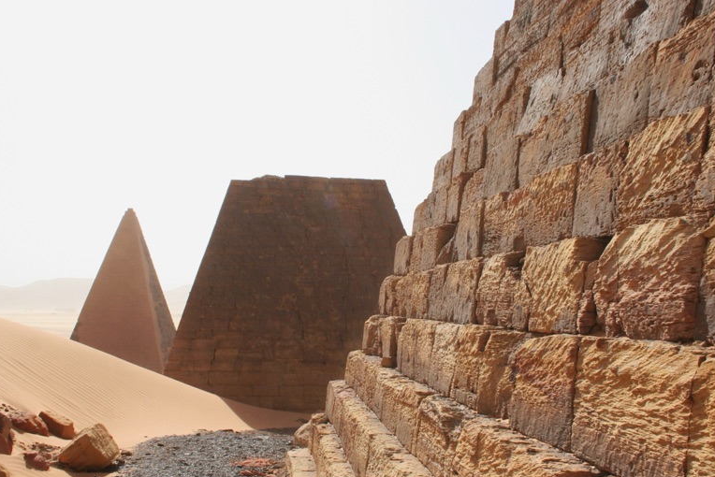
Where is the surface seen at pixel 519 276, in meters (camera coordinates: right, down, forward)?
(0.88, 0.21, 3.57)

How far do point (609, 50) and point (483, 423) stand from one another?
2.12 metres

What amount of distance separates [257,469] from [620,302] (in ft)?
23.3

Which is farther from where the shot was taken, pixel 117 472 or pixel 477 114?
pixel 117 472

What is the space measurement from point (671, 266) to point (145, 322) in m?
20.1

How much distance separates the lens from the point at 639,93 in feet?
9.81

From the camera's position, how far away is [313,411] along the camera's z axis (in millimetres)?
14879

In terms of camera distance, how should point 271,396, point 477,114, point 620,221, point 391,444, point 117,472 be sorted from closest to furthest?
point 620,221
point 391,444
point 477,114
point 117,472
point 271,396

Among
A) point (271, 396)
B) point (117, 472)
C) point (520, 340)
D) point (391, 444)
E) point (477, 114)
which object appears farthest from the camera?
point (271, 396)

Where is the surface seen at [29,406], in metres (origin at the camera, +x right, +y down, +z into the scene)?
(-5.15, 2.64, 10.39)

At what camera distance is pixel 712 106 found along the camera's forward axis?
2346 mm

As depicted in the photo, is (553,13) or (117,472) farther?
(117,472)

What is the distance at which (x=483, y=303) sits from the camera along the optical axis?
4.00m

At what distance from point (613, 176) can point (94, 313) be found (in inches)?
789

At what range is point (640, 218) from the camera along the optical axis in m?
2.66

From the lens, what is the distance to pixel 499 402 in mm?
3376

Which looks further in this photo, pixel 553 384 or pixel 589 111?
pixel 589 111

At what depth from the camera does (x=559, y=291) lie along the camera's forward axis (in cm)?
304

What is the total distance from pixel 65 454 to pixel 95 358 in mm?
6127

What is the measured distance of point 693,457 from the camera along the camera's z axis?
1.93m

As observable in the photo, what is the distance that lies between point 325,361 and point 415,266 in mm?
9423

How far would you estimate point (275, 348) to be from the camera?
49.6ft

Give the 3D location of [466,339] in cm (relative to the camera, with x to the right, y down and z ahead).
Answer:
(65, 60, 392)
